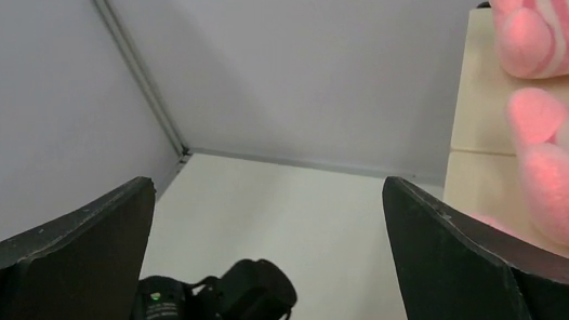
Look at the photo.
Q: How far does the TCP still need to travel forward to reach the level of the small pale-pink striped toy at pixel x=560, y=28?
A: 17.9 cm
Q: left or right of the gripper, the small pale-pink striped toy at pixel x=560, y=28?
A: Right
